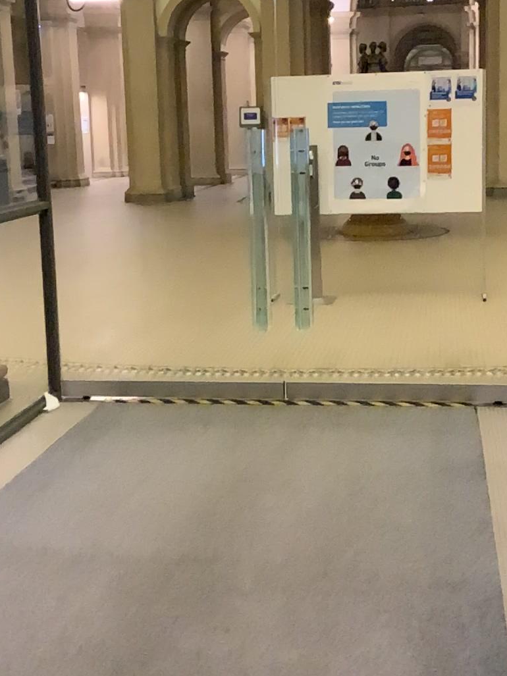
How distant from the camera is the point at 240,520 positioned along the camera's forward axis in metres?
4.18

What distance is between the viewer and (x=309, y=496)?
441cm

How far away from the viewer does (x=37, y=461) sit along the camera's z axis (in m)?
4.89

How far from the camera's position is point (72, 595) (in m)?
3.60

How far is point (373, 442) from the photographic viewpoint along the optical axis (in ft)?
16.4

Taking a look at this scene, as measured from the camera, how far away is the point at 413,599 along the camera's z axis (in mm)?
3470

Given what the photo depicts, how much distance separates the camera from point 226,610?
11.3 feet

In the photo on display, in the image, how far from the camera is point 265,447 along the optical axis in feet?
16.4
